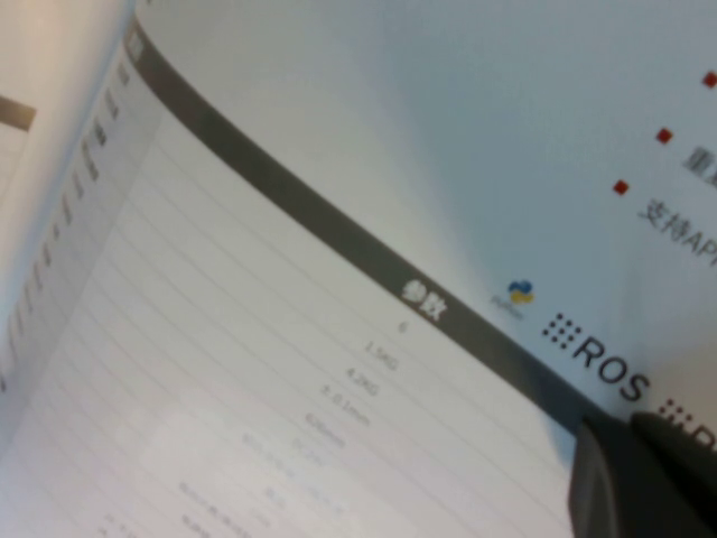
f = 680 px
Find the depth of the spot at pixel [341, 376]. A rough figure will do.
133 mm.

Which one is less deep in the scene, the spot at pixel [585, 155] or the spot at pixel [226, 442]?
The spot at pixel [585, 155].

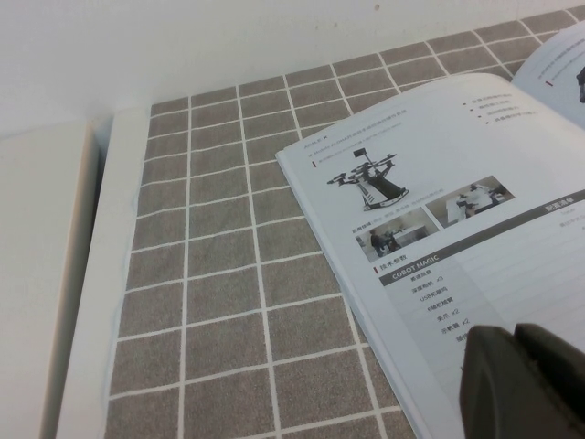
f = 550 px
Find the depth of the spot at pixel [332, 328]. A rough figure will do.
314 mm.

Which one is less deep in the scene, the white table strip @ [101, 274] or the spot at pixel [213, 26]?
The white table strip @ [101, 274].

